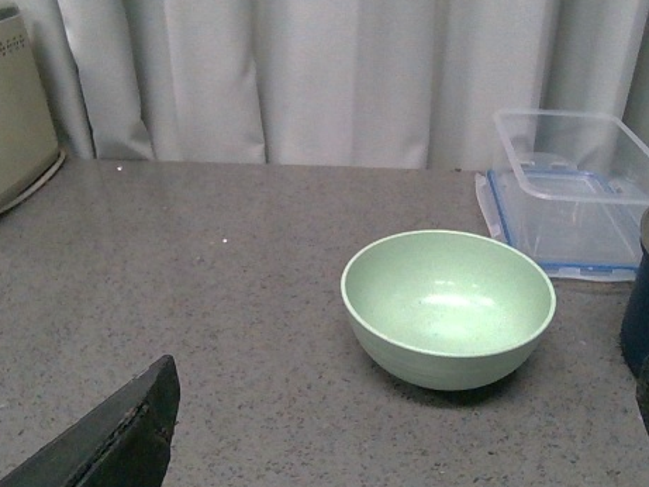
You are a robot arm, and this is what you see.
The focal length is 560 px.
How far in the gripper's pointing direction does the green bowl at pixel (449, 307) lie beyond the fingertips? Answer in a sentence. In the gripper's forward direction, the gap from the tips to the green bowl at pixel (449, 307) measures 262 millimeters.
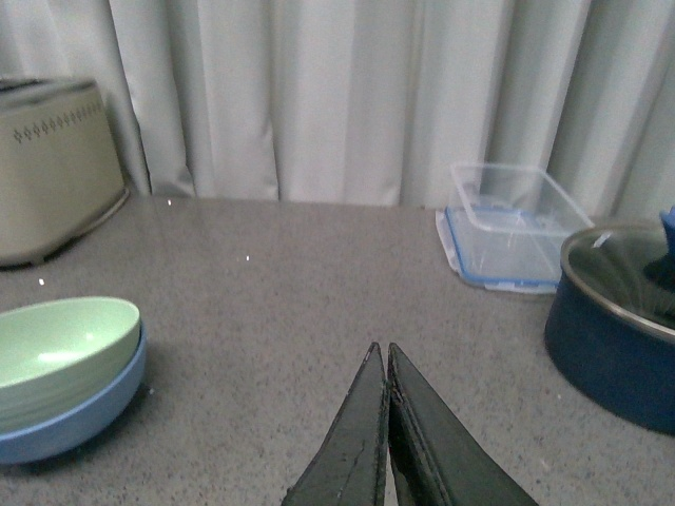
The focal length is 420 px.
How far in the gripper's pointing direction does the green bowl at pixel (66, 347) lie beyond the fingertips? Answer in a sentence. In the gripper's forward direction, the gap from the tips to the green bowl at pixel (66, 347) measures 183 millimeters.
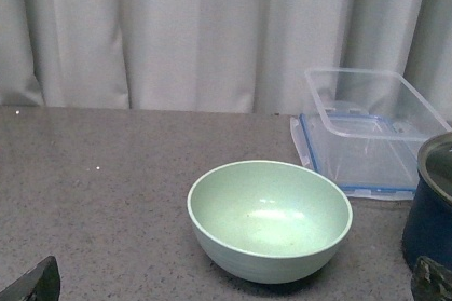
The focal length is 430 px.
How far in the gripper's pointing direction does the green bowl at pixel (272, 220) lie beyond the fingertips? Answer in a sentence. In the gripper's forward direction, the gap from the tips to the green bowl at pixel (272, 220) measures 260 millimeters.
